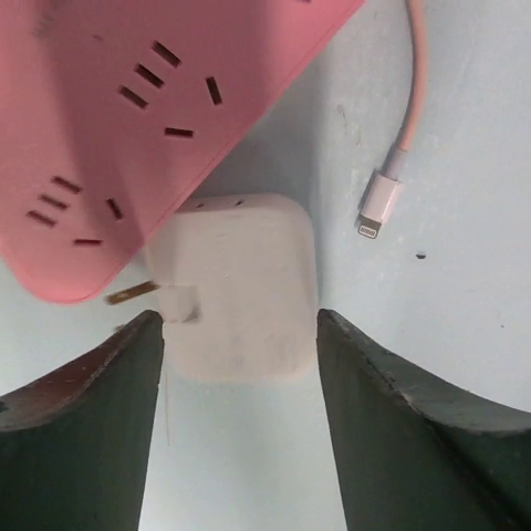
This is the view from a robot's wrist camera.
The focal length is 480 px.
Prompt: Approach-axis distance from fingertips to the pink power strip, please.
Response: 2.1 centimetres

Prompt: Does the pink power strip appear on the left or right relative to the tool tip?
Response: left

